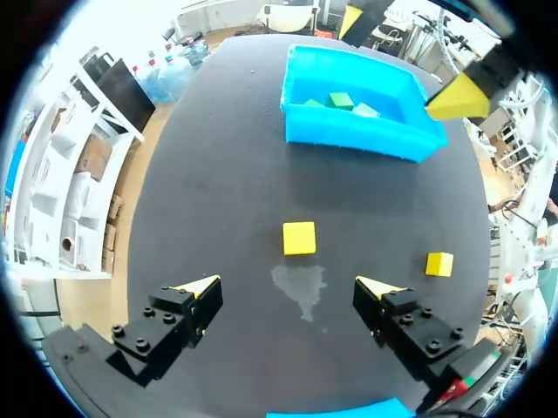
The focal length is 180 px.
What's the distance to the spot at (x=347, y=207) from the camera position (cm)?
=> 21.7 cm
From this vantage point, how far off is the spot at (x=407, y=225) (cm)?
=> 21.3 cm
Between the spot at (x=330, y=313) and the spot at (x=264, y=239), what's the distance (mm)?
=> 118 mm
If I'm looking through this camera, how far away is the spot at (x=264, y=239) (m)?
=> 0.206 m
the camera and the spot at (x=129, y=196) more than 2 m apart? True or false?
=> False
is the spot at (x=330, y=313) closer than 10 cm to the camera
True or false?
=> False
